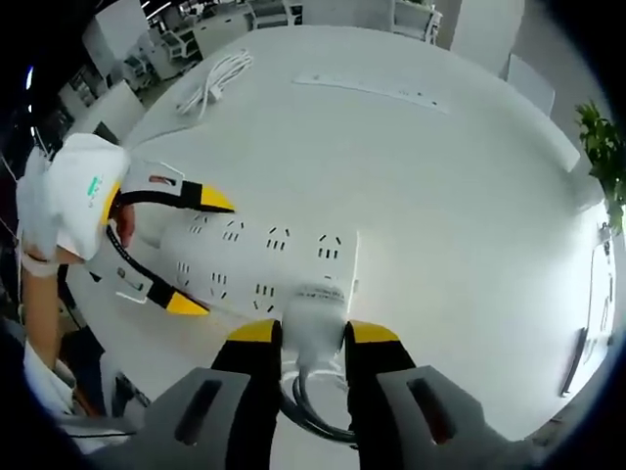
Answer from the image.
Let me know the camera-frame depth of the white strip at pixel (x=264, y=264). ~16.8 cm
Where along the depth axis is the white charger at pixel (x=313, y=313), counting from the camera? ~10.6 cm
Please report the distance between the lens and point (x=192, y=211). ~19.9 cm
